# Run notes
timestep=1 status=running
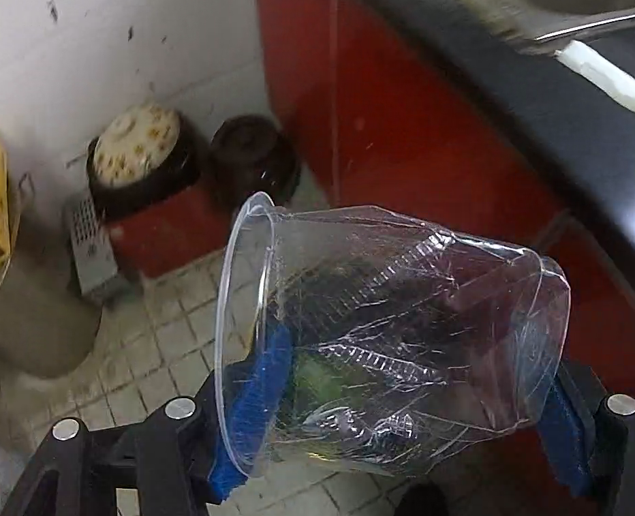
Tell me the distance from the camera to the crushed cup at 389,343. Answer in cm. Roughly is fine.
Around 9cm.
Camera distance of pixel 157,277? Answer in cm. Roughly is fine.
Approximately 104cm.
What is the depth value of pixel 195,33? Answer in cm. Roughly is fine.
About 81cm.
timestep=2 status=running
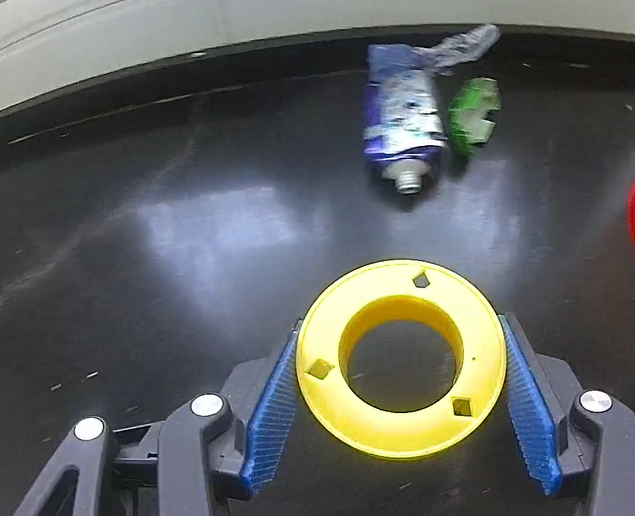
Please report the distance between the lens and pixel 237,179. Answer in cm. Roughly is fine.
Its depth is about 32cm.
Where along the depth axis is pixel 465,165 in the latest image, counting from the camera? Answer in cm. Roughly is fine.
Approximately 30cm.
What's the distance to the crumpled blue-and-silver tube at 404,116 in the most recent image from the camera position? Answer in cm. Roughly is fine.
Somewhere near 30cm.
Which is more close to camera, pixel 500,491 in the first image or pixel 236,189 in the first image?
Pixel 500,491 in the first image is in front.
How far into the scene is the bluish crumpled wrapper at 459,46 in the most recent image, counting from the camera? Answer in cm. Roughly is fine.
I'd say 34cm.
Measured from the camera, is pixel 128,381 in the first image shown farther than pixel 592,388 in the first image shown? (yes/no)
yes
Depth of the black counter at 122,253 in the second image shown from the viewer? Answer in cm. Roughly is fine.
Somewhere near 30cm.
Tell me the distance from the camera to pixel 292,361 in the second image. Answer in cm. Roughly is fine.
Looks like 11cm.
